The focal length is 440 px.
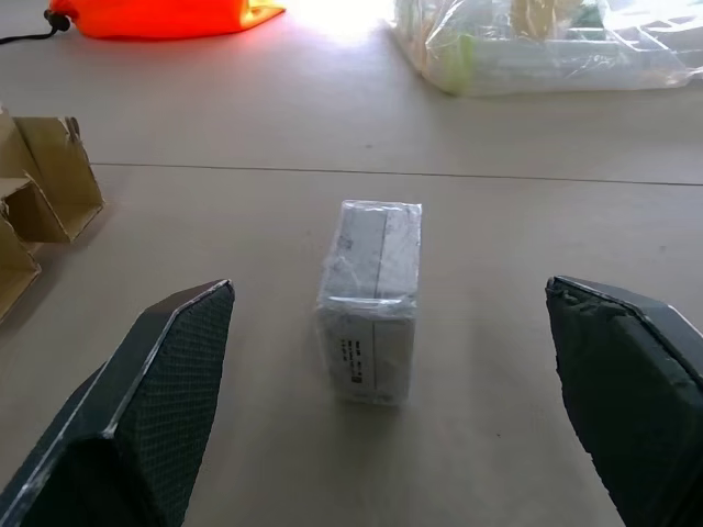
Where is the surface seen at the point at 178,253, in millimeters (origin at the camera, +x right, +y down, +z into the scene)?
(-64, -3, 167)

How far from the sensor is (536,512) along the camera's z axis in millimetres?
91

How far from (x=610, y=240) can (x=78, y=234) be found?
0.669 ft

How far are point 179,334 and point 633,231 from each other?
0.544 ft

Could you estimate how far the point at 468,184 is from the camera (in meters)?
0.194

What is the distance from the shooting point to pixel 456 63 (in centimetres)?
24.0

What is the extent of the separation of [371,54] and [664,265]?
25.6cm

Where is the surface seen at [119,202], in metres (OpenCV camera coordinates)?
(-0.101, -0.026, 0.194)

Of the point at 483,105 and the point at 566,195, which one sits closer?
the point at 566,195

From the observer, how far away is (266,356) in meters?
0.125

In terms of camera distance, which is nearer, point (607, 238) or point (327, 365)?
point (327, 365)

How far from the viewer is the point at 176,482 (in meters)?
0.067

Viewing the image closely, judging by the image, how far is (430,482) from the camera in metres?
0.100

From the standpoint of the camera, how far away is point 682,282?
141mm

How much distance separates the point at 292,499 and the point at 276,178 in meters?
0.145

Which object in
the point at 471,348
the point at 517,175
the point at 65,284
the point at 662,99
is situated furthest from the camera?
the point at 662,99

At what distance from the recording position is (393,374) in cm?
10.6

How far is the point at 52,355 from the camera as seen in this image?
0.436 ft

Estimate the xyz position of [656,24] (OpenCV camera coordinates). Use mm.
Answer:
(168, -128, 232)

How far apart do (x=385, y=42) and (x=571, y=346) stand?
1.077ft

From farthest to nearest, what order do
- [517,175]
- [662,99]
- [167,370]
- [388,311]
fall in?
1. [662,99]
2. [517,175]
3. [388,311]
4. [167,370]

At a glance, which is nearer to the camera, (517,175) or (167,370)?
(167,370)

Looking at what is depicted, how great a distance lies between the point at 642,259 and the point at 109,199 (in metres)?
0.218
